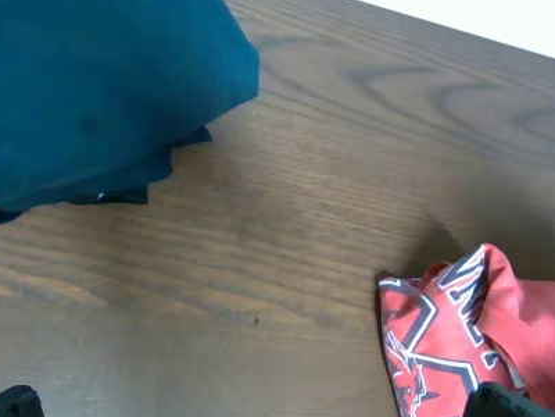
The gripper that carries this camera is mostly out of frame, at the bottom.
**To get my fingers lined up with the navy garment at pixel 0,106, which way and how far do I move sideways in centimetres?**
13.3 centimeters to the left

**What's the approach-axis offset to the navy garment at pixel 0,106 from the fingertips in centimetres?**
17.1 centimeters

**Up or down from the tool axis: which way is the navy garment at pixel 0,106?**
up

